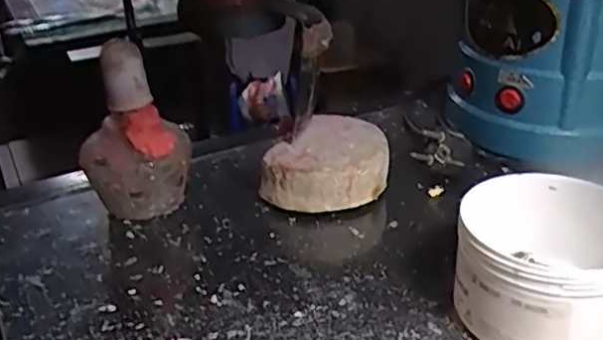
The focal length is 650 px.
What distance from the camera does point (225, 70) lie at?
944mm

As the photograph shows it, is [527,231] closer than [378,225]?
Yes

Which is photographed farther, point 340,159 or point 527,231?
point 340,159

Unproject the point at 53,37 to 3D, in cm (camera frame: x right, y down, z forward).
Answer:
(-40.1, -21.4, 105.0)

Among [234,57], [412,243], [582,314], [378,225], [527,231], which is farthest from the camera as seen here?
[234,57]

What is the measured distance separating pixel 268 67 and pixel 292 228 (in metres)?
0.557

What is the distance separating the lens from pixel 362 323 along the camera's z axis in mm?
356

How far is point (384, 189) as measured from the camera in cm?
46.8

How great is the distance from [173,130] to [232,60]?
0.471 metres

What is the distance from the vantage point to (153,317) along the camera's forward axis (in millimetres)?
367

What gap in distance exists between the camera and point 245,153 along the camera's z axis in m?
0.543

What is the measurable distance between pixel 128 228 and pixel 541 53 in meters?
0.318

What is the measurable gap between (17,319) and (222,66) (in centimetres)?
60.7

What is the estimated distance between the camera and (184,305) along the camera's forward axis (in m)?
0.374

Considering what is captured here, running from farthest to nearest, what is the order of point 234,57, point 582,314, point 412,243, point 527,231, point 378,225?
point 234,57 → point 378,225 → point 412,243 → point 527,231 → point 582,314

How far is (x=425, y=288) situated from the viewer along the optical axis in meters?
0.379

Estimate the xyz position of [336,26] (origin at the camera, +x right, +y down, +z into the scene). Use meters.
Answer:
(0.059, -0.242, 1.097)

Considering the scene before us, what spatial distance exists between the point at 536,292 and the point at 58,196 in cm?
36.4

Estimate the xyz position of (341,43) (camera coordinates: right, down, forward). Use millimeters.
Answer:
(69, -220, 1128)

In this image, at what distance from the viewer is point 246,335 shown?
351 millimetres

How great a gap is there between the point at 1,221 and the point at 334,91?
0.604 meters

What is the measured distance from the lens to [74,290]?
390 millimetres
